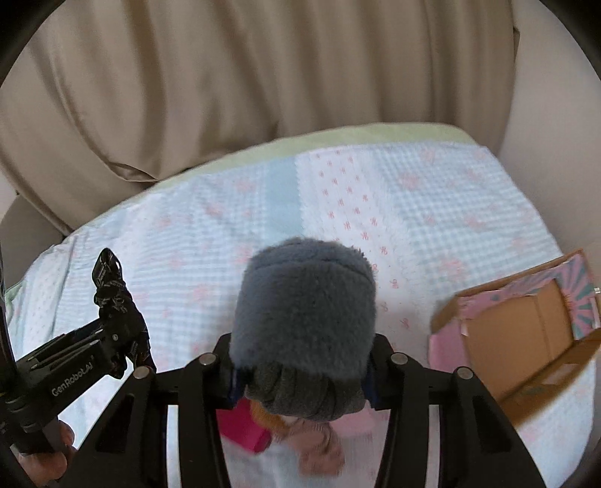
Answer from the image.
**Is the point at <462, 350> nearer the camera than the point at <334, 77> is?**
Yes.

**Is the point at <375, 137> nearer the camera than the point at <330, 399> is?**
No.

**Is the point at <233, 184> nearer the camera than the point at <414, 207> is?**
No.

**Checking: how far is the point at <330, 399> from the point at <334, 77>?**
26.6 inches.

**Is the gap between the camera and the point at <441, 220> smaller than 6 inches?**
No.

